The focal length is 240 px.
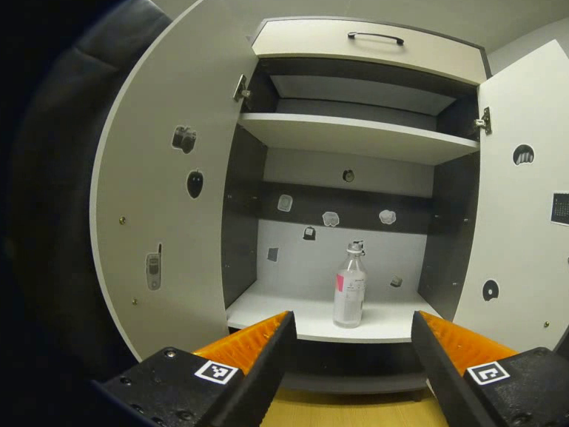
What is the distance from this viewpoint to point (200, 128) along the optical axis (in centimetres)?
31.2

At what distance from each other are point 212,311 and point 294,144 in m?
0.486

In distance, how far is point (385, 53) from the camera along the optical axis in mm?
340

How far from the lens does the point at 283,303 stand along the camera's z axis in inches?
21.28

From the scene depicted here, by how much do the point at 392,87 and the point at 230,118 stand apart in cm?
39.0

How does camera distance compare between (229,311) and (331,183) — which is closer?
(229,311)

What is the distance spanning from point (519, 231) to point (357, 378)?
0.510 m

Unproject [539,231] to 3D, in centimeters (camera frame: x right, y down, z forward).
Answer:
(30.5, 2.8, 16.0)

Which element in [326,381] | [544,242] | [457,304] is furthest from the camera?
[326,381]

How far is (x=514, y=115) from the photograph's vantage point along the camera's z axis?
206 mm

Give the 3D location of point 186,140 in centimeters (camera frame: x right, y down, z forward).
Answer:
(-13.7, -10.6, 28.6)

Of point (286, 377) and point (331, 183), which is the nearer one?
point (286, 377)

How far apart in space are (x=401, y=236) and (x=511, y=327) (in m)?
0.449

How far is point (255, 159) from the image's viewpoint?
594mm

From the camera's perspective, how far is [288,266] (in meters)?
0.684

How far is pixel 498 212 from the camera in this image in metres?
0.258

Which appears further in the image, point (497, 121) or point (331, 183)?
point (331, 183)

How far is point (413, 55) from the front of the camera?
1.068 feet

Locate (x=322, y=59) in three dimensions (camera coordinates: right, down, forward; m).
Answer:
(0.050, -0.358, 0.389)

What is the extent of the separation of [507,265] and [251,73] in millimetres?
605

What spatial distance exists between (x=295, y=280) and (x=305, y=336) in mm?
287

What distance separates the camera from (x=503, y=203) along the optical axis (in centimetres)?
24.6

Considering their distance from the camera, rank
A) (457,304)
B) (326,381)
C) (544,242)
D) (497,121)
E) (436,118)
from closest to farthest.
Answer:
(544,242)
(497,121)
(457,304)
(326,381)
(436,118)
